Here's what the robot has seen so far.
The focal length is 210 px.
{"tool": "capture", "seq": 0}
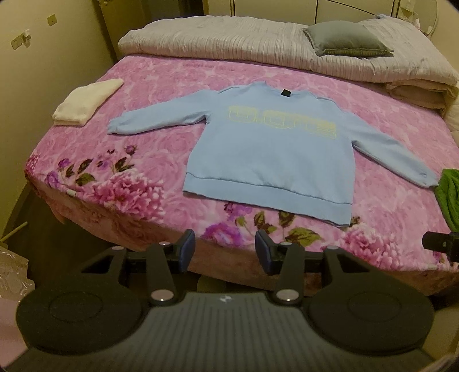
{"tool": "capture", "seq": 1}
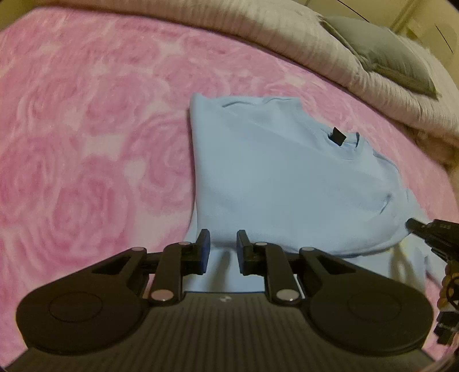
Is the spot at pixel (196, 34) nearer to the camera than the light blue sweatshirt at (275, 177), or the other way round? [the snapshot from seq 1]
light blue sweatshirt at (275, 177)

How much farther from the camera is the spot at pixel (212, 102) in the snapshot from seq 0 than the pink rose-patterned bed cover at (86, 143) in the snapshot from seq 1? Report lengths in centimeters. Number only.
51.2

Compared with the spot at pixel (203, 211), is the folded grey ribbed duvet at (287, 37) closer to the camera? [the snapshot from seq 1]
nope

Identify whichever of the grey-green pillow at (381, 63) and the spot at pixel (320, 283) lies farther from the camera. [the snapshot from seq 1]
grey-green pillow at (381, 63)

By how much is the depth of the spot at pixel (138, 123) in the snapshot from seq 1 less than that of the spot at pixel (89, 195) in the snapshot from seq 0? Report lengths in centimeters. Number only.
28.9

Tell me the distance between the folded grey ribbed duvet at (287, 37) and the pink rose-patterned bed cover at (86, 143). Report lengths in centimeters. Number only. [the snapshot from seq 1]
46.0

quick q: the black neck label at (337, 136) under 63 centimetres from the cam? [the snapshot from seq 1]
yep

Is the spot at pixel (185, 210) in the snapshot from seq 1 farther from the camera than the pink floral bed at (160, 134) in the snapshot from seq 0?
nope

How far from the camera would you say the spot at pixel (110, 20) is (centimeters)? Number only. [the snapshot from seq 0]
133.5

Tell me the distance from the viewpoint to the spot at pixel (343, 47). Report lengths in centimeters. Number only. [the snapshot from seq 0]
71.6

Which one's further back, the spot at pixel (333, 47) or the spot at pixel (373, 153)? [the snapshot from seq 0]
spot at pixel (333, 47)

